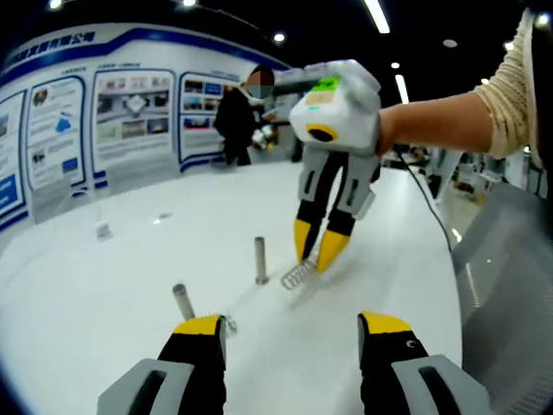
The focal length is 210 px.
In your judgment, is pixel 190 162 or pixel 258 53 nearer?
pixel 190 162

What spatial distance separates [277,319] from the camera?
18.0 centimetres

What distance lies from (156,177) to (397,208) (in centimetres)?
110.5

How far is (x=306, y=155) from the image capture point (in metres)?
0.223

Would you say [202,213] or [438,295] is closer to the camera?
[438,295]

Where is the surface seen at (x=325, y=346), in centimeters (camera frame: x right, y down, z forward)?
(4.1, 12.0, 14.6)

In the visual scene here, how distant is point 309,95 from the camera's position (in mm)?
154

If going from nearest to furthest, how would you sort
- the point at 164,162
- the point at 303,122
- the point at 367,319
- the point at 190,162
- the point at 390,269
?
the point at 367,319, the point at 303,122, the point at 390,269, the point at 164,162, the point at 190,162

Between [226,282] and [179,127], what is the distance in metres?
2.266

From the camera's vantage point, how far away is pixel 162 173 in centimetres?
100.1

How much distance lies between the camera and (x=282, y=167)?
1270mm

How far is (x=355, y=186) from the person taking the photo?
190 mm

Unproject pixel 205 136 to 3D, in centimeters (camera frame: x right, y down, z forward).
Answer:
(-86.3, -86.5, 229.8)

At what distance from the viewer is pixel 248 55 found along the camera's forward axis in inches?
95.26

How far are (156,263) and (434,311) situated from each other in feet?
1.237

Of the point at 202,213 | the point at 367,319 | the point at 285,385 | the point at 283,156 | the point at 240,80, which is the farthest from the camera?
the point at 240,80

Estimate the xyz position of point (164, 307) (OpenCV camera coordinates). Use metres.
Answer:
(-0.126, 0.108, 0.185)

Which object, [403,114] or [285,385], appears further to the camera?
[403,114]

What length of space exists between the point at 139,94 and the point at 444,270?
7.976ft

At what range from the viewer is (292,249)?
0.314 metres

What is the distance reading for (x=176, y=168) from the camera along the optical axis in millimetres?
1073

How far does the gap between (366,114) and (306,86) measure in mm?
2808

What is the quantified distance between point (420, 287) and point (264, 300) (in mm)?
197
